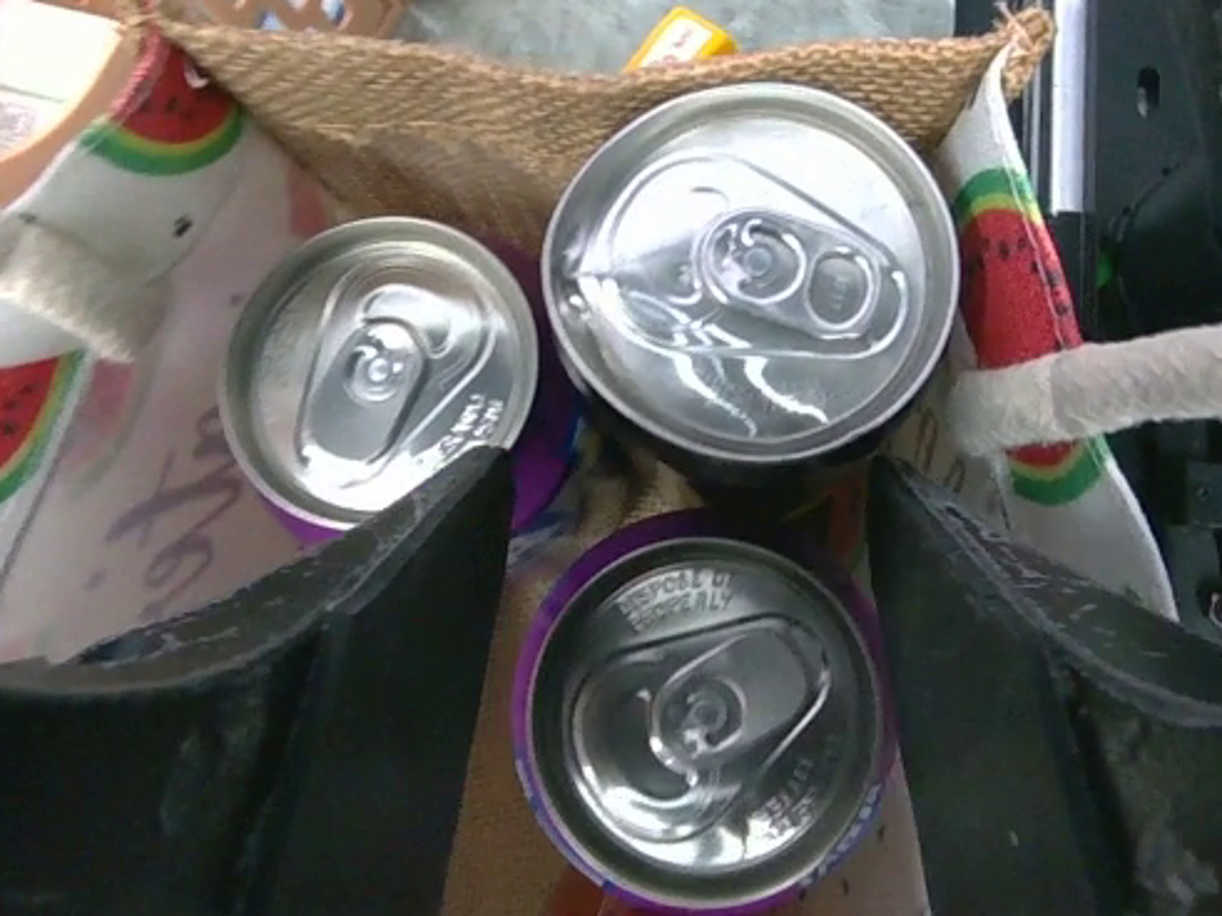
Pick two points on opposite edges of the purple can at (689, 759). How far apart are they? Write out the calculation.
Actual span ≈ 5.6 cm
Edges: (641, 905), (763, 539)
Span in pixels = √((763 − 641)² + (905 − 539)²) = 386 px
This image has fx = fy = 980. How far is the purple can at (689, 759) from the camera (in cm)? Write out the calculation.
Distance = focal length × actual span / span in pixels = 980 × 5.6 / 386 = 14.2 cm
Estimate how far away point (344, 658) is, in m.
0.077
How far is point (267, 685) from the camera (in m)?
0.070
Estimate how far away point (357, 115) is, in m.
0.154
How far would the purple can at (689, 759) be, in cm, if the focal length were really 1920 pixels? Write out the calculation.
Distance = focal length × actual span / span in pixels = 1920 × 5.6 / 386 = 27.9 cm
